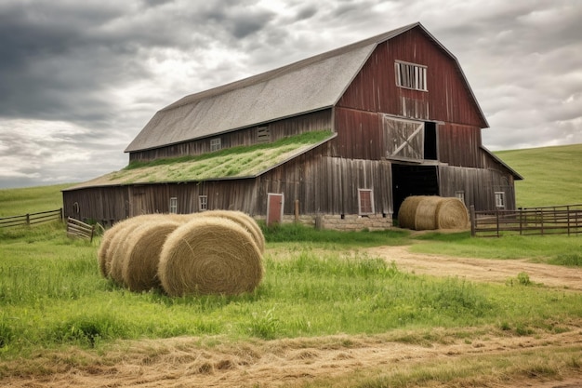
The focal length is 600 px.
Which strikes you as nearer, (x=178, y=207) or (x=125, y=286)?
(x=125, y=286)

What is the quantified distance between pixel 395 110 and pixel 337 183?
5776 millimetres

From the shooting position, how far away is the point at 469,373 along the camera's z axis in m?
6.62

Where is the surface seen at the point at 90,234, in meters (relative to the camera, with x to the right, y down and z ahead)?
(-8.48, 1.73, 25.19)

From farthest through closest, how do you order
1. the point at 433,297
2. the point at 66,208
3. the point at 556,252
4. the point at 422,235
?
the point at 66,208, the point at 422,235, the point at 556,252, the point at 433,297

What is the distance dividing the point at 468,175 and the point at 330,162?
10.5 meters

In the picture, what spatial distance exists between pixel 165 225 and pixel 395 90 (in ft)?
71.8

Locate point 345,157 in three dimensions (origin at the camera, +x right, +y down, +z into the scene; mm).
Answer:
(2694, -1796, 29469)

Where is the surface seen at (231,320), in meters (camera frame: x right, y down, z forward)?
(-0.92, 1.97, 9.27)

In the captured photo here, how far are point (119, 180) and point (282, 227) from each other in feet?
54.1

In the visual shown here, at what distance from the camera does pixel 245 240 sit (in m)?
11.7

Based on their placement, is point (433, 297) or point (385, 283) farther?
point (385, 283)

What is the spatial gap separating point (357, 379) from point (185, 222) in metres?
6.78

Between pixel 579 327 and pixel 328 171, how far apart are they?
19686 millimetres

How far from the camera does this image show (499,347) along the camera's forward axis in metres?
8.05

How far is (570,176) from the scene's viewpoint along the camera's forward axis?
59656mm

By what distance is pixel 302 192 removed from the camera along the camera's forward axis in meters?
27.7

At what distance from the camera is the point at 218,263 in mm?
11359

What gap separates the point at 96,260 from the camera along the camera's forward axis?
16.0m

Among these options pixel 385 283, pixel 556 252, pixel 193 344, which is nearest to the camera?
pixel 193 344

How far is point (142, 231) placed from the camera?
12.1 metres

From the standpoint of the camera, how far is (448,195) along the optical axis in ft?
111
